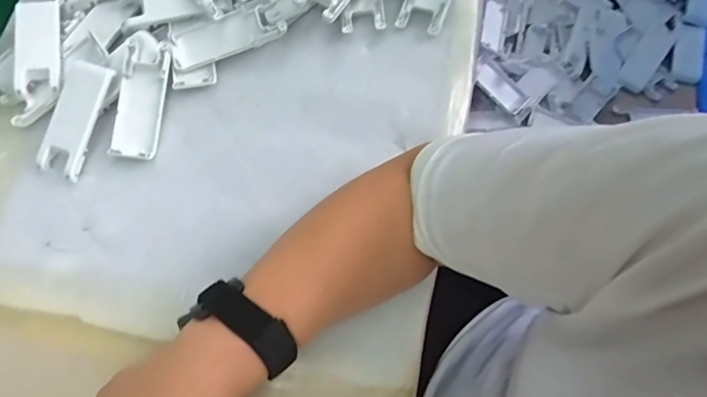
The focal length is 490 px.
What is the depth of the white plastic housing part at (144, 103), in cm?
43.5
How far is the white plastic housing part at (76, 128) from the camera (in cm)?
43.1
